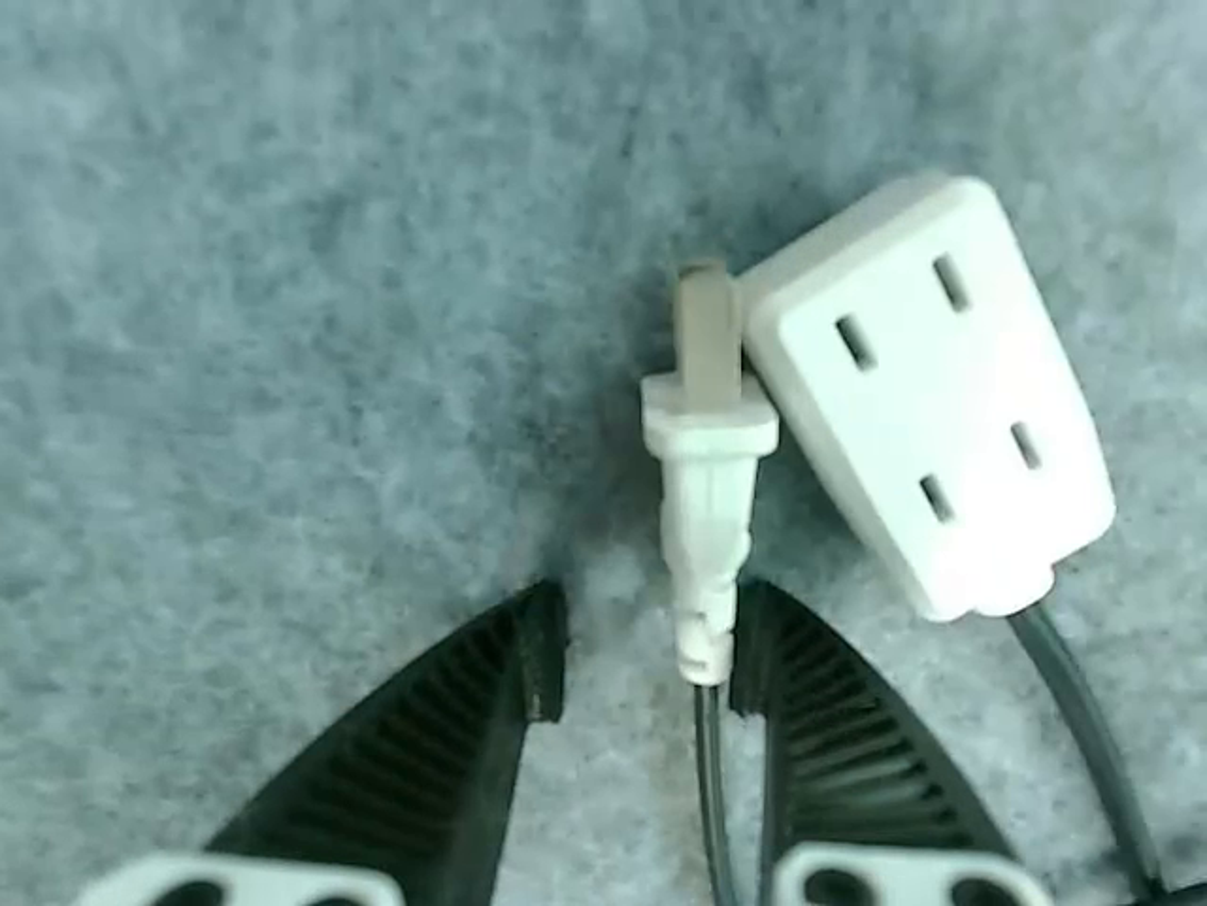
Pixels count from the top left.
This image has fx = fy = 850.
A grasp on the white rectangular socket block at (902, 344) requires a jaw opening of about 2.8 centimeters.
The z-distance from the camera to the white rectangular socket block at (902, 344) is 8.9 centimeters.
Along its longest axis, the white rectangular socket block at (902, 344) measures 4.9 centimeters.
